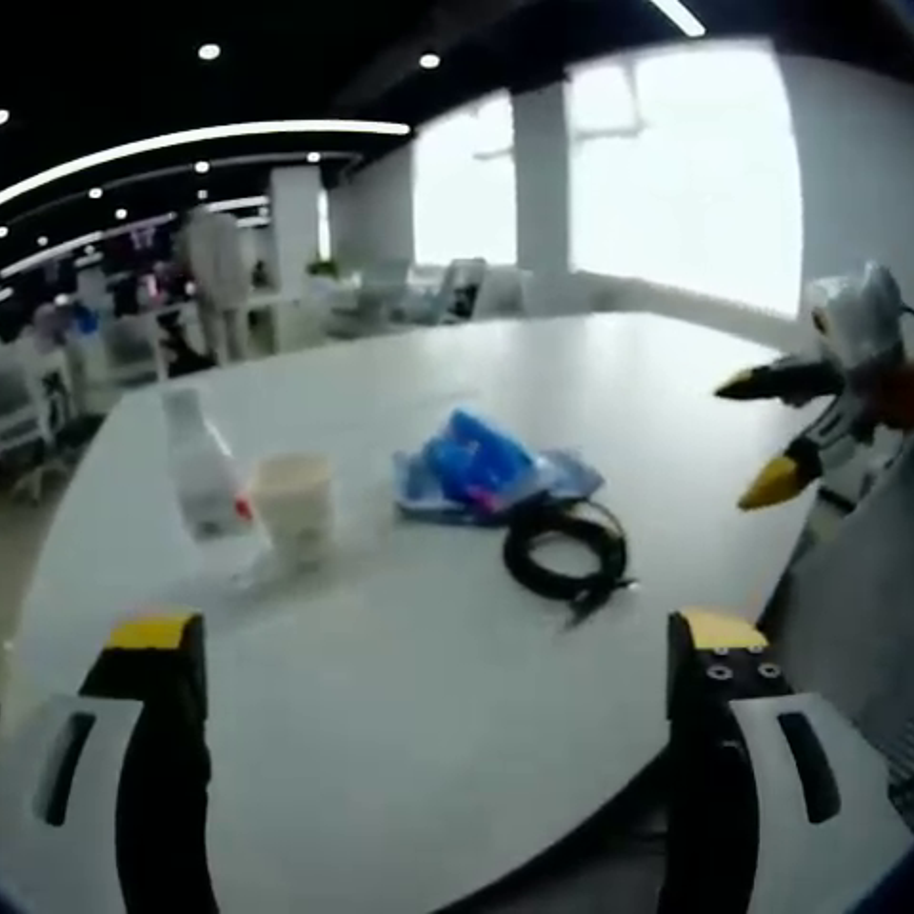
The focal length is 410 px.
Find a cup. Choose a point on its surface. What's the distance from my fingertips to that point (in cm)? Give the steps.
Where the fingertips would meet: pixel (423, 606), depth ≈ 12.4 cm
Cup: pixel (290, 484), depth ≈ 30.7 cm
Ahead = object depth - fingertip depth = 30.7 - 12.4 = 18.3 cm
Right of the fingertips ≈ -10.9 cm
Down from the fingertips ≈ -2.3 cm
Distance = √(ahead² + right² + down²) = √(18.3² + (-10.9)² + (-2.3)²) = 21.4 cm
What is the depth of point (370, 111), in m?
3.621
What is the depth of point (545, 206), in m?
2.673
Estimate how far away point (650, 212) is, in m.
2.008
